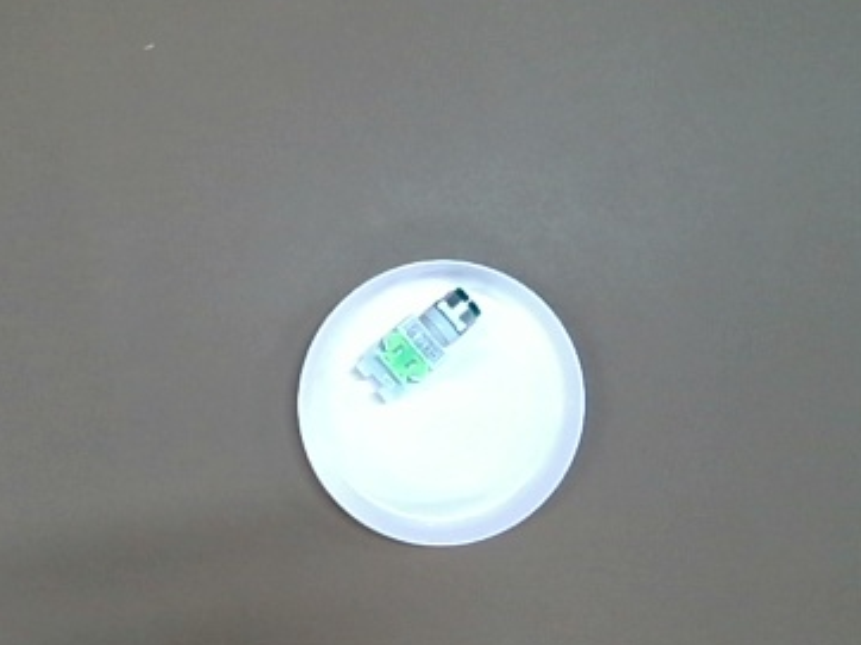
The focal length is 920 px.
The camera sees the pale pink plate located at (x=488, y=479) at a depth of 0.610m.
The pale pink plate located at (x=488, y=479) is roughly 0.185m across.
The distance between the lens and the small green-and-silver component located at (x=415, y=348) is 0.579m.
